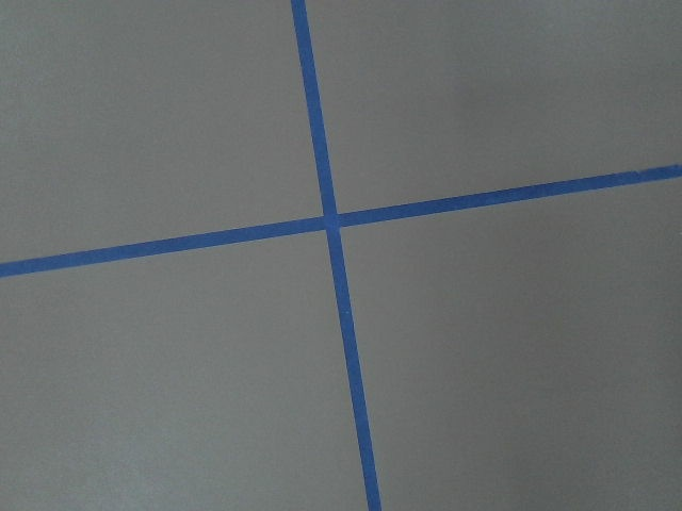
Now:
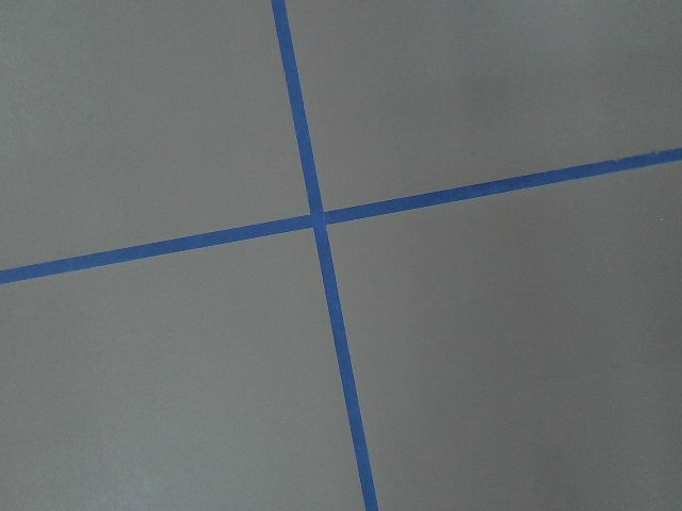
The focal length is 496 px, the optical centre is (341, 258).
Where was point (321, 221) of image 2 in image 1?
[334, 224]
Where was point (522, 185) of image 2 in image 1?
[541, 194]
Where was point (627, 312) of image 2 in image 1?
[640, 326]
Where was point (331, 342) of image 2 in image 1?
[340, 348]
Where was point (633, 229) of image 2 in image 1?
[651, 242]
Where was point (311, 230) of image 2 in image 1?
[324, 232]
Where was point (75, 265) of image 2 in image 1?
[76, 261]
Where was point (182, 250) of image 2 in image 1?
[189, 249]
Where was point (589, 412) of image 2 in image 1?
[598, 425]
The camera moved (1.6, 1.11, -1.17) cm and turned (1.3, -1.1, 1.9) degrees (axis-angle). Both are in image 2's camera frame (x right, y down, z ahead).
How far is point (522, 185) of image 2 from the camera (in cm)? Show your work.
Match in image 1: (541, 194)
Lens distortion: small
Without the rotation = (541, 194) rotated by (-1.3, 1.1, -1.9) degrees = (550, 198)
Parallax in x = 550 - 522 = 28 px
Pixels from centre = 550 - 341 = 209 px
Depth = (focal length * move right - pixels from centre * move ahead) / parallax = (496 * 1.6 - 209 * (-1.17)) / 28 = (793.6 - (-244.53)) / 28 = 1038.13 / 28 = 37.1 cm
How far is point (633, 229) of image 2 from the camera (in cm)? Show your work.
Match in image 1: (651, 242)
Lens distortion: small
Without the rotation = (651, 242) rotated by (-1.3, 1.1, -1.9) degrees = (664, 243)
Parallax in x = 664 - 633 = 31 px
Pixels from centre = 664 - 341 = 323 px
Depth = (focal length * move right - pixels from centre * move ahead) / parallax = (496 * 1.6 - 323 * (-1.17)) / 31 = (793.6 - (-377.91)) / 31 = 1171.51 / 31 = 37.8 cm
